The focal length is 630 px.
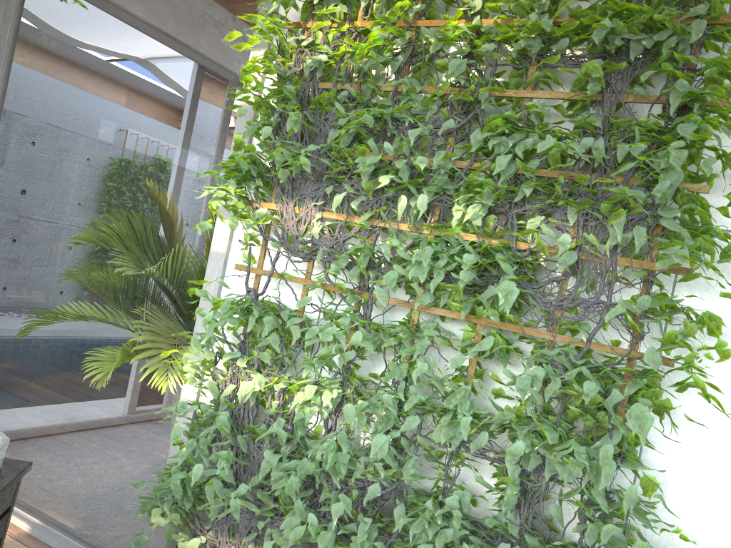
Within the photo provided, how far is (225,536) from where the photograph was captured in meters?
2.10

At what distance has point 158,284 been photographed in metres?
2.57

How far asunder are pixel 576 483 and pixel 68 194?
245 cm

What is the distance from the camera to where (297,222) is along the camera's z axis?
6.85 feet

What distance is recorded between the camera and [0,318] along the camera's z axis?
3033 millimetres

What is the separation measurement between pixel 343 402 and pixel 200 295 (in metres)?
0.65

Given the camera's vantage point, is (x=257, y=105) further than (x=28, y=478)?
No

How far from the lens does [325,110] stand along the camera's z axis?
6.77ft

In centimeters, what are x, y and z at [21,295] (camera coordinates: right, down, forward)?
(-162, 10, 298)

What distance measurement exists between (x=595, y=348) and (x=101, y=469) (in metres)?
2.06

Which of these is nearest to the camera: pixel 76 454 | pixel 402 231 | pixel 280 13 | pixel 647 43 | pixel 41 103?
pixel 647 43

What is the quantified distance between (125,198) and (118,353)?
0.66m

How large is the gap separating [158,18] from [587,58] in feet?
6.18

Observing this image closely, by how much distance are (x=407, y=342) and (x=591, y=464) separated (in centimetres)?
58

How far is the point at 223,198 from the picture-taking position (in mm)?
2207

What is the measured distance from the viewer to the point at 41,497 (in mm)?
2780

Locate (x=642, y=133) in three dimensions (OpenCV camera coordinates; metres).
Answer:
(0.70, -0.35, 1.59)

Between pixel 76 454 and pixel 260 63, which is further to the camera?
pixel 76 454

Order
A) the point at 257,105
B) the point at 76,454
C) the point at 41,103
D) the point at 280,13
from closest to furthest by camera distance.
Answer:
the point at 257,105
the point at 280,13
the point at 76,454
the point at 41,103

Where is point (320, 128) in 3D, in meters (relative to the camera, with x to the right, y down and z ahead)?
(-0.15, -0.48, 2.07)

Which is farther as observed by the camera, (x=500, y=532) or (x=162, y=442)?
(x=162, y=442)

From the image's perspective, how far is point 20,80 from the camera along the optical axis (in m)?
3.14

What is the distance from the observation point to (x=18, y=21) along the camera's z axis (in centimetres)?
319
